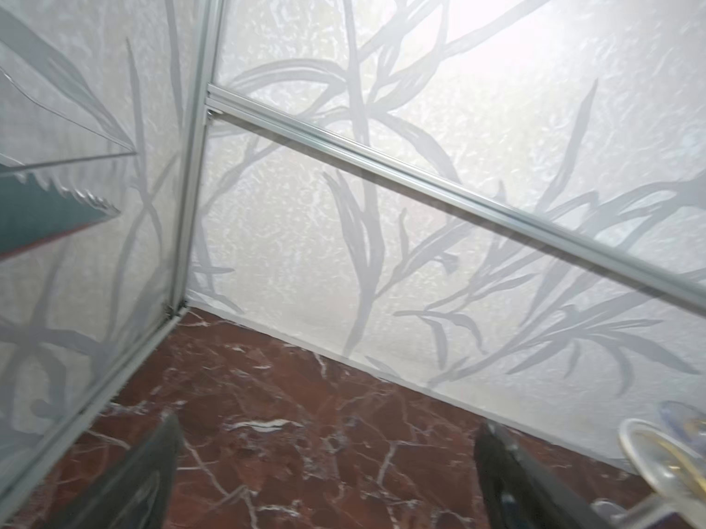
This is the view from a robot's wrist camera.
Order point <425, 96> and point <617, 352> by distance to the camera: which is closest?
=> point <425, 96>
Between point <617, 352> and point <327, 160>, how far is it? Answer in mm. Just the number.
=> 681
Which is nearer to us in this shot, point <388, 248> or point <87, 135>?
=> point <87, 135>
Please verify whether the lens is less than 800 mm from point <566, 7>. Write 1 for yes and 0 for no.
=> 1
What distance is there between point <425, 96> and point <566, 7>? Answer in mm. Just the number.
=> 202
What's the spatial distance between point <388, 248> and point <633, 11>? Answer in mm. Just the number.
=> 451
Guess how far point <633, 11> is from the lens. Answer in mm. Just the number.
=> 455
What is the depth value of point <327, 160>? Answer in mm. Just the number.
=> 543
